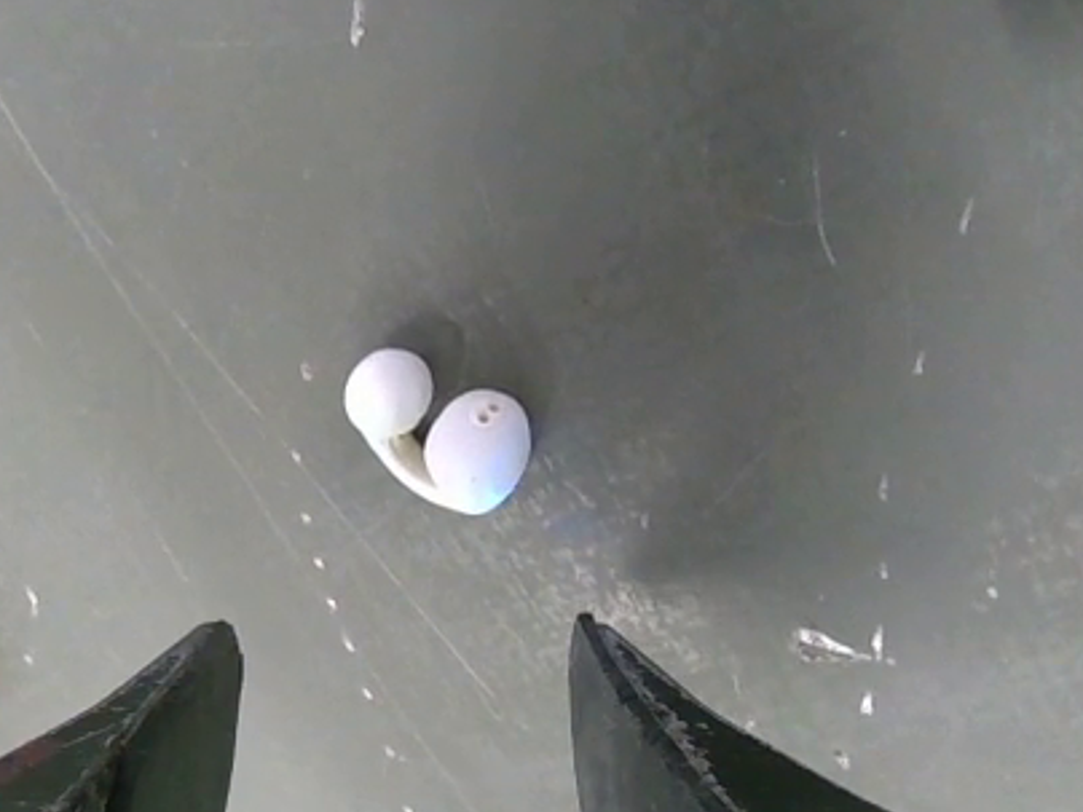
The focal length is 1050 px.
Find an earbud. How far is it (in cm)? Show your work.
Location: (470, 464)
Edge pixels: (344, 394), (521, 471)
Size in the image = sqrt((521 - 344)**2 + (471 - 394)**2) = 193 px
True size ~ 2.8 cm
Distance from the camera = focal length * true size / size in the image = 1050 * 2.8 / 193 = 15.2 cm
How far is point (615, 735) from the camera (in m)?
0.114
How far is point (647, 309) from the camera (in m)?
0.136
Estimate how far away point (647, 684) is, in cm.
11.7
